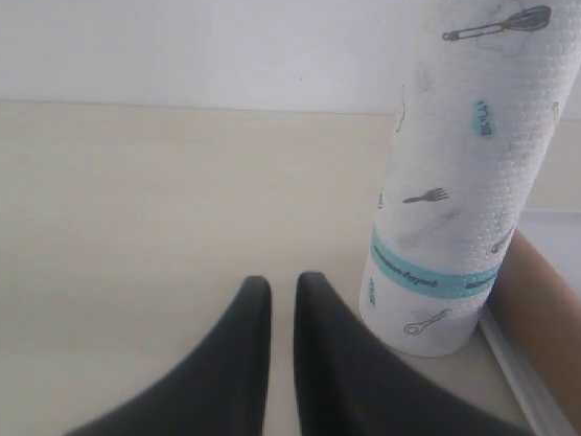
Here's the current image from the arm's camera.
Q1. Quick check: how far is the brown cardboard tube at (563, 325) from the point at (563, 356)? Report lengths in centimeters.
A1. 1.7 centimeters

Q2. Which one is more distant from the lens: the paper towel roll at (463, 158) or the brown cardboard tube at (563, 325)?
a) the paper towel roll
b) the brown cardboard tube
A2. b

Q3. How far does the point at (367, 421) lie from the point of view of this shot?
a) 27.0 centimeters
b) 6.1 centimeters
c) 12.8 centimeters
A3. b

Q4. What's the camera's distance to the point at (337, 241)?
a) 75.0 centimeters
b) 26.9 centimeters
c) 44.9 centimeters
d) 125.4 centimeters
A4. c

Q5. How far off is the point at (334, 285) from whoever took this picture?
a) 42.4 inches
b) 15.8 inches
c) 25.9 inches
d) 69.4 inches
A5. b

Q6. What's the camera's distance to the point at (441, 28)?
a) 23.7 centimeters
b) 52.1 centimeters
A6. a

